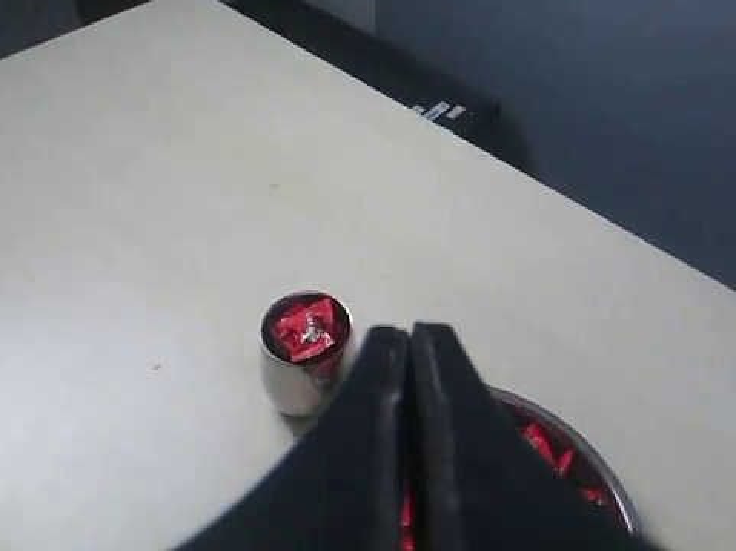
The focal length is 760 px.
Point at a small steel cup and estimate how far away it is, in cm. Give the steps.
Location: (298, 386)
Opposite edges: (281, 409), (317, 292)
Apparent size = √((317 − 281)² + (409 − 292)²) = 122 px
Physical size ≈ 8.6 cm
Depth = focal length × physical size / apparent size = 760 × 8.6 / 122 = 53.6 cm
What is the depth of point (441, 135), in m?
0.845
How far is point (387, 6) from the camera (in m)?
1.332
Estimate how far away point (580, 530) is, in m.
0.066
